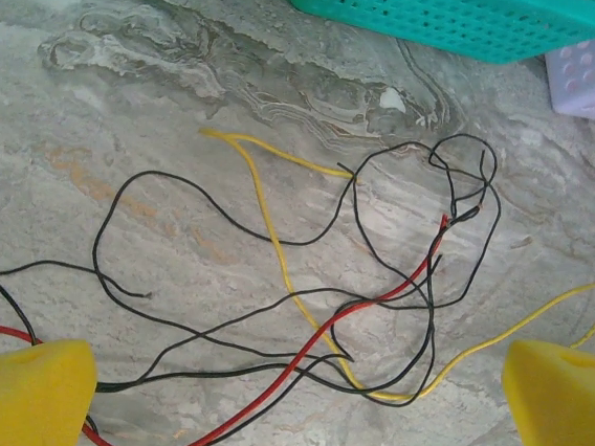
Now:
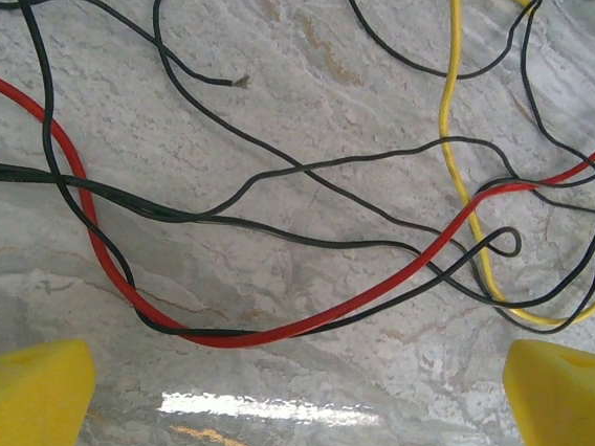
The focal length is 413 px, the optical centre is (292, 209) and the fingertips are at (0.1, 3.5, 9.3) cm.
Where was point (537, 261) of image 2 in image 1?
[391, 352]
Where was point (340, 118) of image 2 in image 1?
[226, 288]
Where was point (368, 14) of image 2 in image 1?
[236, 214]
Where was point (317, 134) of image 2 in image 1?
[211, 302]
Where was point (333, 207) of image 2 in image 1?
[228, 349]
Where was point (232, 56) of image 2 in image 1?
[147, 266]
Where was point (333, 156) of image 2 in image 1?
[224, 314]
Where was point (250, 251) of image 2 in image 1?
[174, 390]
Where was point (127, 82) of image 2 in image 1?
[81, 299]
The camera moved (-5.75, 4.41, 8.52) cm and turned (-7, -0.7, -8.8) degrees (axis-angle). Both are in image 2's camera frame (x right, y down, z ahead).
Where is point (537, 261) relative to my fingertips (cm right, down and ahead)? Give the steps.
Same point in image 1: (391, 352)
Lens distortion: small
Corrected for the turn = (391, 352) rotated by (7, 0.7, 8.8) degrees = (374, 311)
Shift in x = 374 - 537 = -163 px
Pixels from centre = 374 - 292 = 82 px
Depth = (focal length * move right - pixels from centre * move ahead) / shift = (413 * (-5.75) - 82 * 8.52) / (-163) = (-2374.75 - 698.64) / (-163) = -3073.39 / (-163) = 18.9 cm
Right of the camera: about 11.4 cm
Down from the camera: about 2.4 cm
Offset = (right, down, depth) - fingertips = (11.4, 2.4, 18.9) - (0.1, 3.5, 9.3) = (11.3, -1.1, 9.6) cm
If I closed now, would that point be between the fingertips? no
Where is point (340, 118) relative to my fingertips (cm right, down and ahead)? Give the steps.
Same point in image 1: (226, 288)
Lens distortion: small
Corrected for the turn = (226, 288) rotated by (7, 0.7, 8.8) degrees = (225, 226)
Shift in x = 225 - 340 = -115 px
Pixels from centre = 225 - 292 = -67 px
Depth = (focal length * move right - pixels from centre * move ahead) / shift = (413 * (-5.75) - (-67) * 8.52) / (-115) = (-2374.75 - (-570.84)) / (-115) = -1803.91 / (-115) = 15.7 cm
Right of the camera = (x - centre x) * depth / focal length = (340 - 292) * 15.7 / 413 = 1.8 cm
Down from the camera = (y - centre y) * depth / focal length = (118 - 209) * 15.7 / 413 = -3.5 cm
Offset = (right, down, depth) - fingertips = (1.8, -3.5, 15.7) - (0.1, 3.5, 9.3) = (1.7, -7.0, 6.4) cm
If I closed now, would that point be between the fingertips? no
